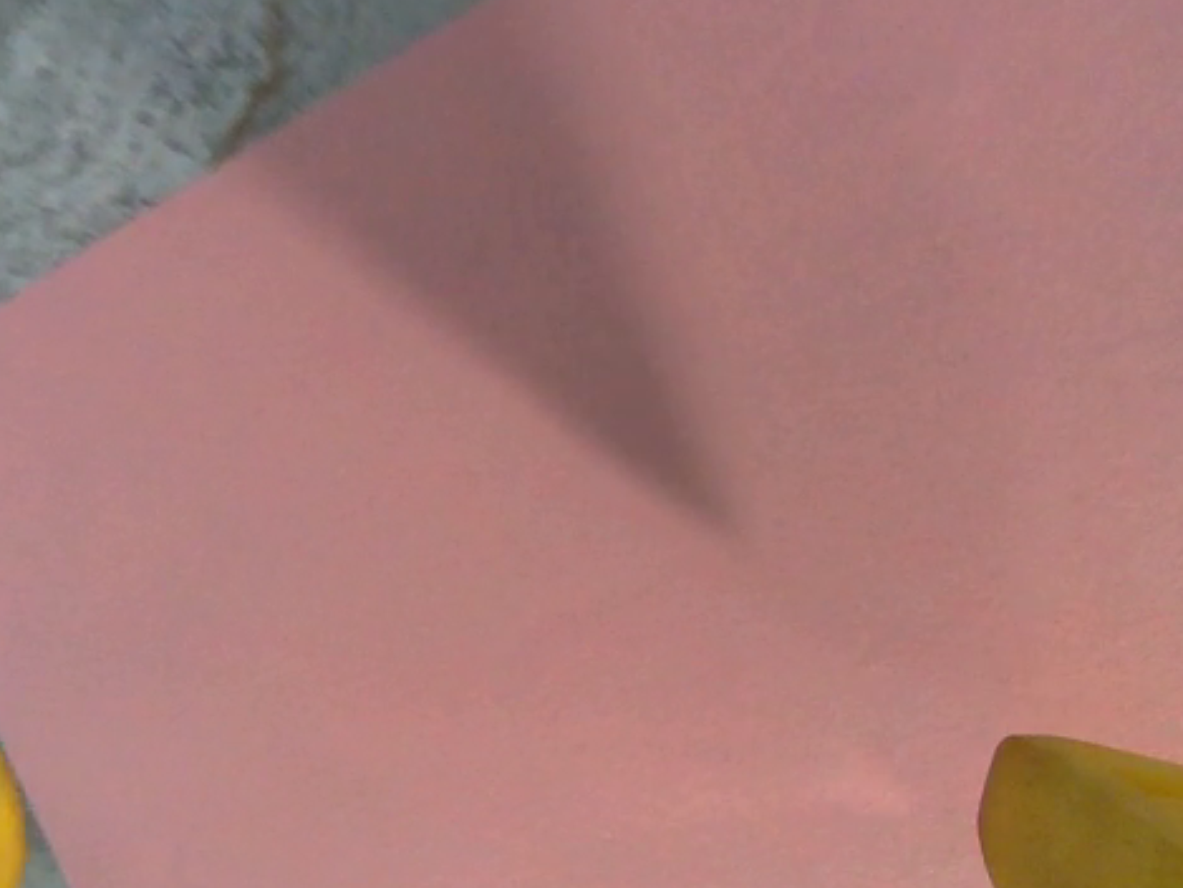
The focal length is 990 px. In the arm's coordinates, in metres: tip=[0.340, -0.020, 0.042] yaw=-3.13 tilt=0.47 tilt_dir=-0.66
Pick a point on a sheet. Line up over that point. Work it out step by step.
Sheet: at (694, 445)
Spot straight below the gripper: (587, 677)
Error right in the picture ≈ 0.012 m
Error up in the picture ≈ 0.030 m
Picture right, in the arm's axes = (cos(yaw), sin(yaw)) = (cos(-3.13), sin(-3.13)) = (-1.000, -0.012)
Picture up, in the arm's axes = (-sin(yaw), cos(yaw)) = (0.012, -1.000)
Move = error right * picture right + error up * picture up = 0.012 * (-1.000, -0.012) + 0.030 * (0.012, -1.000) = (-0.012, -0.030) m
Goal = tip + move = (0.340, -0.020) + (-0.012, -0.030) = (0.328, -0.050) m
Length of the move = sqrt((-0.012)^2 + (-0.030)^2) = 0.032 m
Lined up before the move (within 0.02 m)? 0.032 >= 0.02, so no
